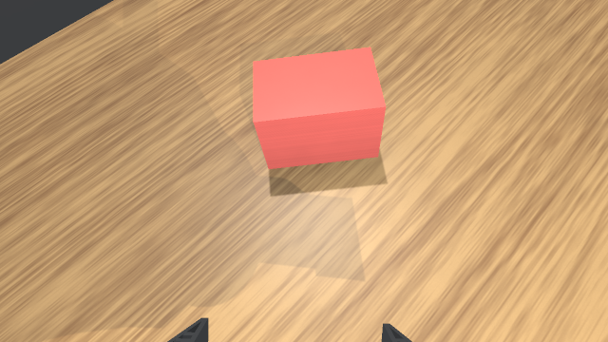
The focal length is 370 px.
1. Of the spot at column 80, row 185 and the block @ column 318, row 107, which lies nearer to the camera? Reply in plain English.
The block @ column 318, row 107, by the look of it.
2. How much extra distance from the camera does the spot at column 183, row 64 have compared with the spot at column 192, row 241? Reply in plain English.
About 9.1 cm.
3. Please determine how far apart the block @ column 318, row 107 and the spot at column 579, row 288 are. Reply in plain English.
That's roughly 18.0 cm.
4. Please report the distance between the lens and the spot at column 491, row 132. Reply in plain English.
It's about 26.4 cm away.
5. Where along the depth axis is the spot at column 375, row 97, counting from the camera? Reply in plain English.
I'd say 22.0 cm.
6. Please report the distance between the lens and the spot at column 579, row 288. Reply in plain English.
I'd say 20.5 cm.
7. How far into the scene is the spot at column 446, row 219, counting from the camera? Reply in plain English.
About 23.3 cm.
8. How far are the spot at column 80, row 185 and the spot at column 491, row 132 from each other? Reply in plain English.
30.4 cm
